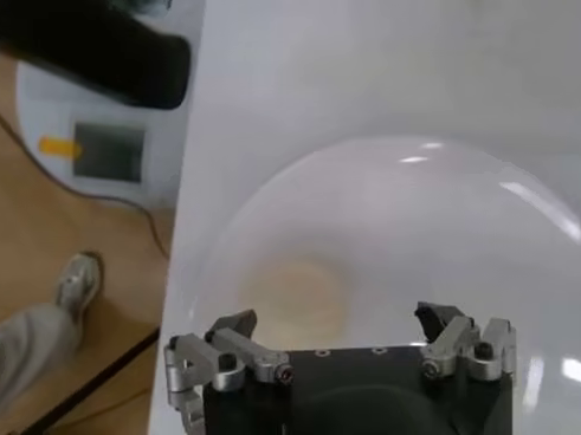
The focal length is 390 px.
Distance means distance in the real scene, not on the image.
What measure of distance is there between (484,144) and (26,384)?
3.401 feet

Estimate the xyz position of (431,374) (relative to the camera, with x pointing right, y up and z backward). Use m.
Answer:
(0.053, -0.059, -0.142)

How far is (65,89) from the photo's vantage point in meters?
0.879

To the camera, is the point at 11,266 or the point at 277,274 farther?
the point at 11,266

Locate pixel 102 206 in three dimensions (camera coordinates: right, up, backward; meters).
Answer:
(-0.521, 0.031, -1.119)

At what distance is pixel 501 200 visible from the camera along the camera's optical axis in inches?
11.12

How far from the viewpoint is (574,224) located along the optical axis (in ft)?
0.898

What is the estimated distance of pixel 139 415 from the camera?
1056 millimetres

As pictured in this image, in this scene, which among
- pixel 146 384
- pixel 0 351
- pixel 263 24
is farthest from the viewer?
pixel 146 384

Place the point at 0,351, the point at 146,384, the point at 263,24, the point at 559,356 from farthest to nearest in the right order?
the point at 146,384 → the point at 0,351 → the point at 263,24 → the point at 559,356

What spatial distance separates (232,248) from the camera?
30.2cm

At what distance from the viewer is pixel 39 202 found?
115.5 cm

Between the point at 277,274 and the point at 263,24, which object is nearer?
the point at 277,274

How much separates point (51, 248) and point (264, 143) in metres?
1.054

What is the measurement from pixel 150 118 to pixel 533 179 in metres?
0.767

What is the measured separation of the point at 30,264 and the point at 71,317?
0.246 metres

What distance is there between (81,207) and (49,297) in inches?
10.56

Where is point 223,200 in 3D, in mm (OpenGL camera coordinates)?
(-55, 14, -326)

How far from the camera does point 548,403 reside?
0.886 feet

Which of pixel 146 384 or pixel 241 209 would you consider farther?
pixel 146 384

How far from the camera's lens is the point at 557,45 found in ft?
0.998

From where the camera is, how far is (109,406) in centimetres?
105.5

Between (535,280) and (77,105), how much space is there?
920 millimetres
